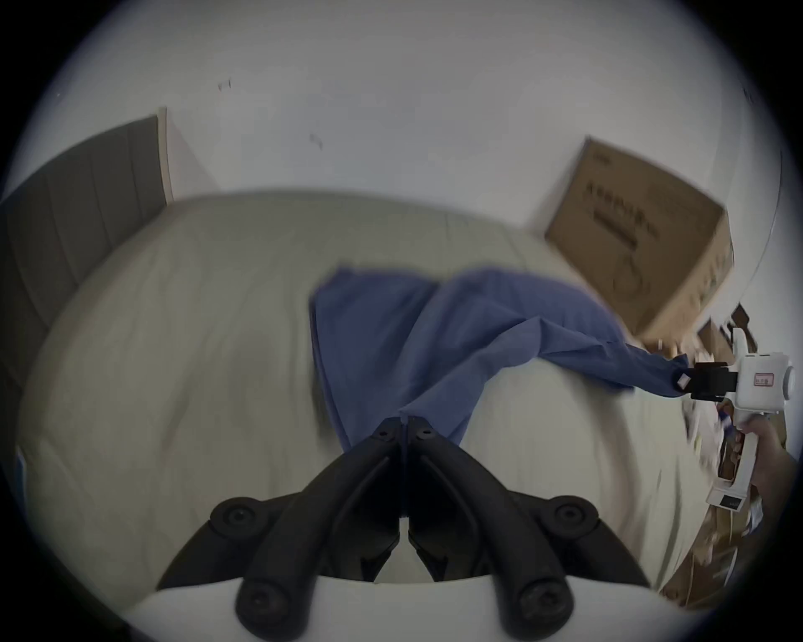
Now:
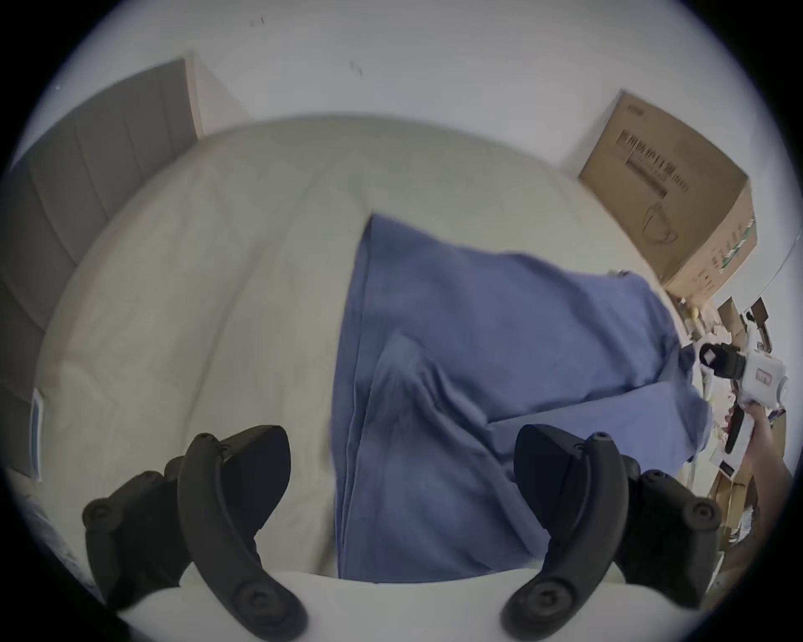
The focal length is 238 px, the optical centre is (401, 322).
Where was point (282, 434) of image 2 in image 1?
on the gripper
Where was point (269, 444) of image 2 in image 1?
on the gripper
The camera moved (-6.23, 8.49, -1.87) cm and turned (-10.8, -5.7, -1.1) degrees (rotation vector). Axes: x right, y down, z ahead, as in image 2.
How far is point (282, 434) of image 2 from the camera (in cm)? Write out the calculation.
Match in image 1: it moves with the camera, so can't triangulate
Estimated depth ≈ 8.5 cm
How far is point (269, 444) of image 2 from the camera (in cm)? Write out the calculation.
Match in image 1: it moves with the camera, so can't triangulate
Estimated depth ≈ 7.3 cm
